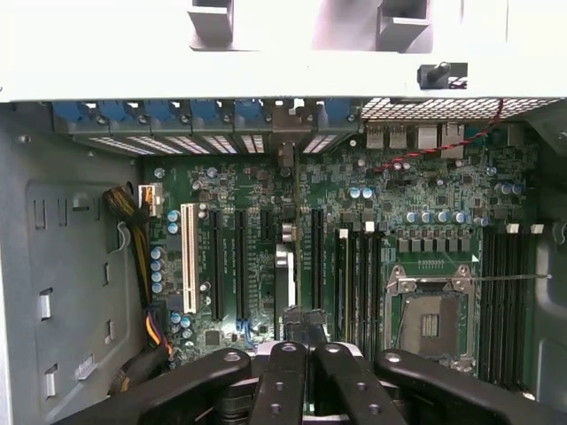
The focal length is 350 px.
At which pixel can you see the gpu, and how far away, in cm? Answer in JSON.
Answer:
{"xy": [285, 259], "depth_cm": 21.8}

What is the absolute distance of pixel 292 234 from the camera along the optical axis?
8.52 inches

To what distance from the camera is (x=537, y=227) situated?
0.891ft

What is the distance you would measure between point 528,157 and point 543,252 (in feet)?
0.266

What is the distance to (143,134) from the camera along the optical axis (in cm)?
17.4

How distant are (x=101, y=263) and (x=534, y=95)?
24.1 centimetres

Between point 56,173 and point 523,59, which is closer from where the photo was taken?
point 523,59

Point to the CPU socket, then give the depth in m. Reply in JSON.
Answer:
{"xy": [430, 324], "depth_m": 0.291}

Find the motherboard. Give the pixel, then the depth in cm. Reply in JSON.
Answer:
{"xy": [425, 189], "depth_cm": 28.5}

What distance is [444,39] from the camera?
0.975 feet

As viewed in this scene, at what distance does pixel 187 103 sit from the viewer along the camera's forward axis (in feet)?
0.548

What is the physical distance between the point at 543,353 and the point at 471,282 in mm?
86

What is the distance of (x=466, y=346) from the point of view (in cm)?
29.4

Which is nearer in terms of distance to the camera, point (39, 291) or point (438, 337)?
point (39, 291)

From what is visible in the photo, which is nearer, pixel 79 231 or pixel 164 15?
pixel 79 231

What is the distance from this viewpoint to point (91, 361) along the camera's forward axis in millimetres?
204

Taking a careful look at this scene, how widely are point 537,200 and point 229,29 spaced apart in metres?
0.289

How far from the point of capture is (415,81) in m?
0.132

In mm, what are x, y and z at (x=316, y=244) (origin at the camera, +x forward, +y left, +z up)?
(282, -27, -23)

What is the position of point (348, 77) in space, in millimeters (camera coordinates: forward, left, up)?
(130, -25, 52)
